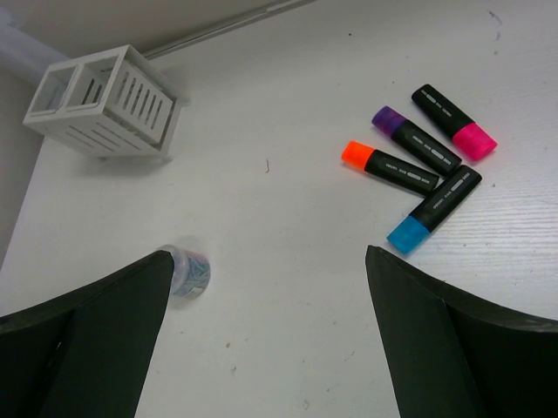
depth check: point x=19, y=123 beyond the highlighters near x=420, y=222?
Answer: Yes.
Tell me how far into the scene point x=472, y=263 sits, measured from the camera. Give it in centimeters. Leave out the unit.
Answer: 31.3
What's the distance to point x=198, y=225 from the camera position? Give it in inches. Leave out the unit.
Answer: 18.4
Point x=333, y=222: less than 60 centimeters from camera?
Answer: Yes.
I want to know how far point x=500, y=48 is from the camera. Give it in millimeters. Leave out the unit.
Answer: 365
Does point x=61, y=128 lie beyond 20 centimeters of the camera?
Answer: Yes.
